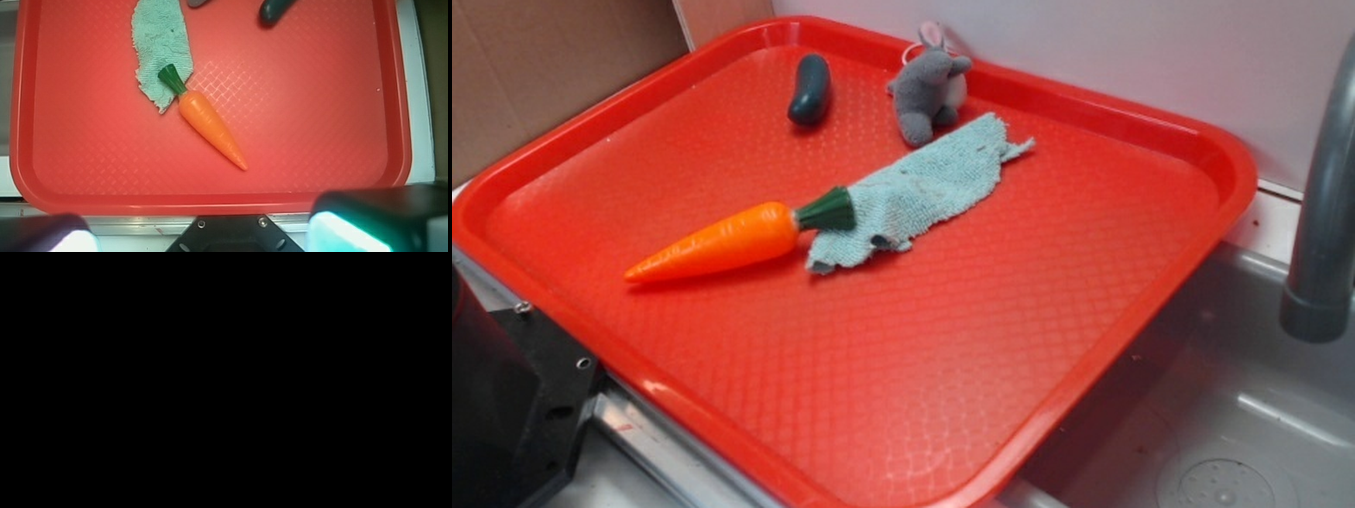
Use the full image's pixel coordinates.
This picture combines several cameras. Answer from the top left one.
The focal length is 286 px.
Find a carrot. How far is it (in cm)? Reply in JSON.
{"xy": [211, 123], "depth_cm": 27.3}
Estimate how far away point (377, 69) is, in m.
0.306
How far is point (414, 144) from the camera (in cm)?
30.3
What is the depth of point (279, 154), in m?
0.294
